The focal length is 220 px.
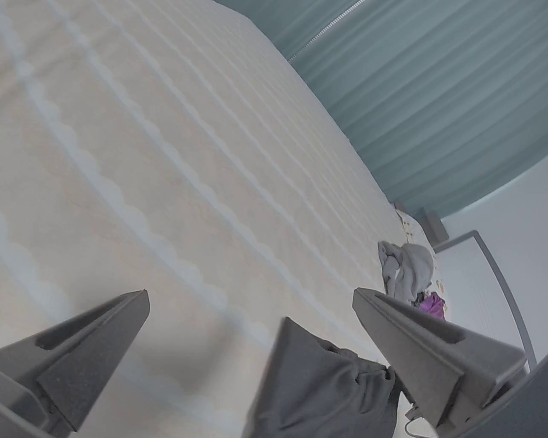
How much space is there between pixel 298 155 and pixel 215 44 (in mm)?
312

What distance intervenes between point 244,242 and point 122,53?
26.5cm

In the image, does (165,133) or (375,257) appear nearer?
(165,133)

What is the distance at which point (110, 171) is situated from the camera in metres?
0.139

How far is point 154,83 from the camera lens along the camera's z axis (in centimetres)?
20.4

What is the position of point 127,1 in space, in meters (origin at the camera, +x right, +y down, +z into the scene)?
(-0.244, -0.364, 0.210)

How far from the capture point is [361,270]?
44.0 cm

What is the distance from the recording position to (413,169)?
4.743ft

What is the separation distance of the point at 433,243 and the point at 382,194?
2.278ft

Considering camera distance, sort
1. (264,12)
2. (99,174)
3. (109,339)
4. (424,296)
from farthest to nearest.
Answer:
(264,12)
(424,296)
(99,174)
(109,339)

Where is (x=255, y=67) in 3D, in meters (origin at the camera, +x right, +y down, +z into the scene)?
(-0.043, -0.413, 0.515)

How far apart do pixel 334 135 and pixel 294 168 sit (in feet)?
1.986

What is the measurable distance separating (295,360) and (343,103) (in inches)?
59.13

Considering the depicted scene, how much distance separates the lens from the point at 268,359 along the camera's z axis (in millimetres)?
184

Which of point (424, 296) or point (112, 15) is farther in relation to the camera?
point (424, 296)

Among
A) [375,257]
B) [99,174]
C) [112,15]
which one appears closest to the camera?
[99,174]

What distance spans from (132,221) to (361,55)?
154.4cm

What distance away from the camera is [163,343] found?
126mm

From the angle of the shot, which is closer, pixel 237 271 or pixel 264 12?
pixel 237 271

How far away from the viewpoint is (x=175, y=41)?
10.60 inches

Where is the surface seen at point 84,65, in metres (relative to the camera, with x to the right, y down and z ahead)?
(-0.185, -0.146, 0.135)

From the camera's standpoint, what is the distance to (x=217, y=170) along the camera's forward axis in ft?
0.766

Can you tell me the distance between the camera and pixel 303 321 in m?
0.243
